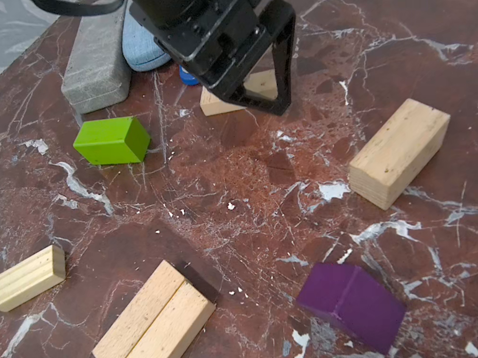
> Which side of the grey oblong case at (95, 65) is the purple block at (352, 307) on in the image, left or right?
right
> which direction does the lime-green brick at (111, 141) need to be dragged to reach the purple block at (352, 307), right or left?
right
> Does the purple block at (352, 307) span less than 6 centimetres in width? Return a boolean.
true
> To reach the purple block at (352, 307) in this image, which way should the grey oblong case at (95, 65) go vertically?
down
